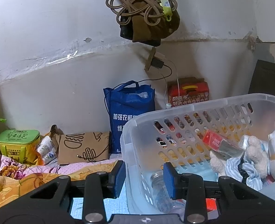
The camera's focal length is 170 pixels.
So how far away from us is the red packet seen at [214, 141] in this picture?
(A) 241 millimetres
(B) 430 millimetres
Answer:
A
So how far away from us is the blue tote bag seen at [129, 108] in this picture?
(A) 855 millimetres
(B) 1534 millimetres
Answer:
A
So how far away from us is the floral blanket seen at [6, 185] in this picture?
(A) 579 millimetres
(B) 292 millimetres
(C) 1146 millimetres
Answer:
A
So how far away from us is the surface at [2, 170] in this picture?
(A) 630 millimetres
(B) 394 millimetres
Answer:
A
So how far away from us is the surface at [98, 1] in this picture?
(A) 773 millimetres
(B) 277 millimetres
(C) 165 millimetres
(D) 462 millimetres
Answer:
A
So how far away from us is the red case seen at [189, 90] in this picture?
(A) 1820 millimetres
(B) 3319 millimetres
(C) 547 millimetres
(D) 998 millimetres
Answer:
D
